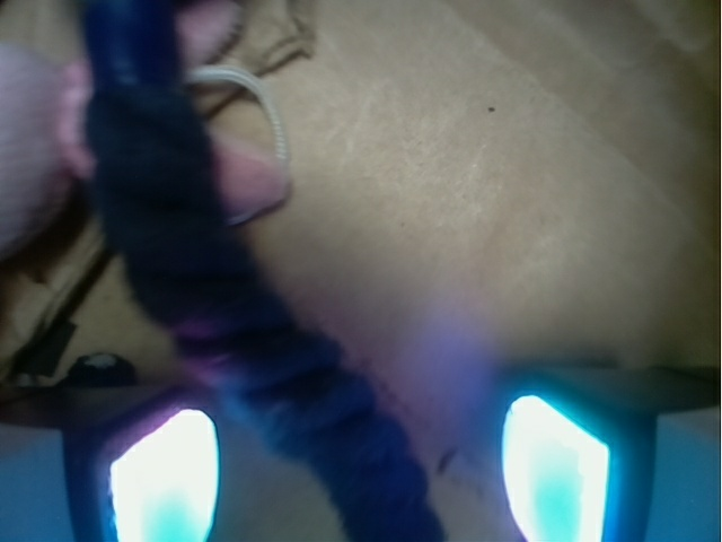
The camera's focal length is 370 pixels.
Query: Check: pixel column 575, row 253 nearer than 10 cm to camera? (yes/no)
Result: yes
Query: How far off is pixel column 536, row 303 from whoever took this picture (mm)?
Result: 76 mm
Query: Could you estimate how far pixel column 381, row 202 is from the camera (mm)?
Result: 74 mm
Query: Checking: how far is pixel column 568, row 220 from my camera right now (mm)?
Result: 75 mm
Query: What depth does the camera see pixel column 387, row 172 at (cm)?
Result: 7 cm
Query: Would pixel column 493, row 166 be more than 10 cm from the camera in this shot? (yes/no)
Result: no
